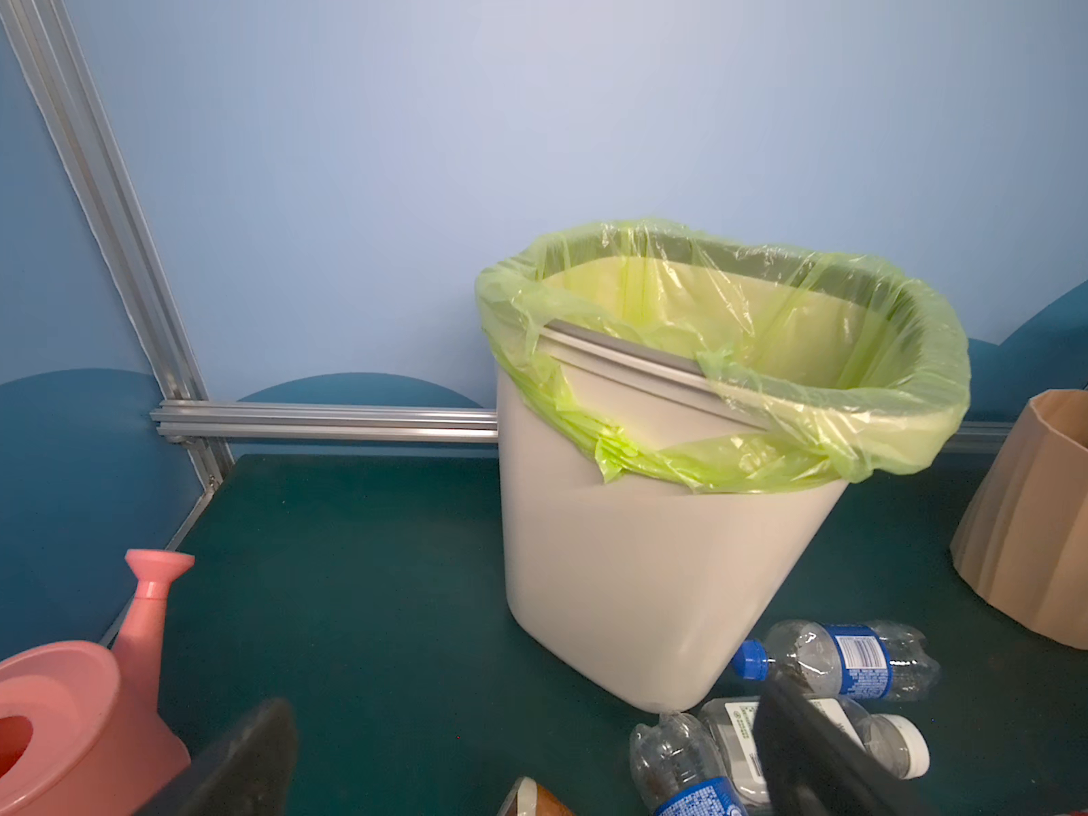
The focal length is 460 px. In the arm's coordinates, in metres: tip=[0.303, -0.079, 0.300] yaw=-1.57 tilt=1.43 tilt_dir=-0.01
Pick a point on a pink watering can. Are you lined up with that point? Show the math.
Pink watering can: pixel (52, 738)
Where the gripper would land, going straight down: below the image
Gap right in the image ~ -0.230 m
Gap up in the image ~ 0.072 m
Image right, in the arm's axes = (cos(yaw), sin(yaw)) = (cos(-1.57), sin(-1.57)) = (0.001, -1.000)
Image up, in the arm's axes = (-sin(yaw), cos(yaw)) = (1.000, 0.001)
Move = gap right * image right + gap up * image up = -0.230 * (0.001, -1.000) + 0.072 * (1.000, 0.001) = (0.072, 0.230) m
New position = tip + move = (0.303, -0.079) + (0.072, 0.230) = (0.375, 0.151) m
Distance to move = sqrt(0.072**2 + 0.230**2) = 0.241 m
Lined up (within 0.02 m)? 0.241 >= 0.02, so no
